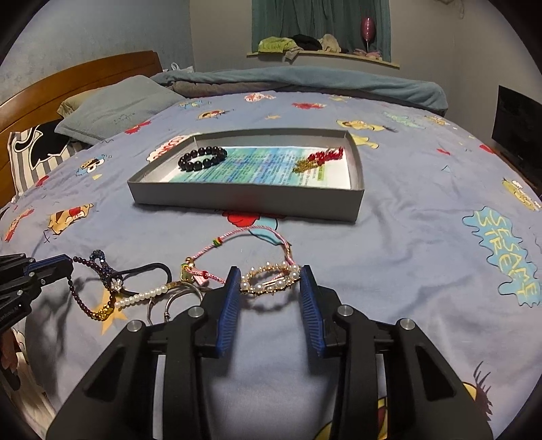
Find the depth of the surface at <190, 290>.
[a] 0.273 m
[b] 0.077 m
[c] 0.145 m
[c] 0.145 m

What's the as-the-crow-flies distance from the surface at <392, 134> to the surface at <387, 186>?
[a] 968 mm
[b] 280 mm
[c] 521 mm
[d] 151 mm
[b] 280 mm

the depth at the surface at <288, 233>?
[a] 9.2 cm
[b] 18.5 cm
[b] 18.5 cm

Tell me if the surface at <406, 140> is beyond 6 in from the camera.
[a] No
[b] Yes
[b] Yes

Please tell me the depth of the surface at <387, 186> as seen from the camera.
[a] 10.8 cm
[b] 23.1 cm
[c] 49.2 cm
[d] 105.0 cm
[b] 23.1 cm

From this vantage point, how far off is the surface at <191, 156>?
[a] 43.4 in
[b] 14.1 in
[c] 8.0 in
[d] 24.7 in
[b] 14.1 in

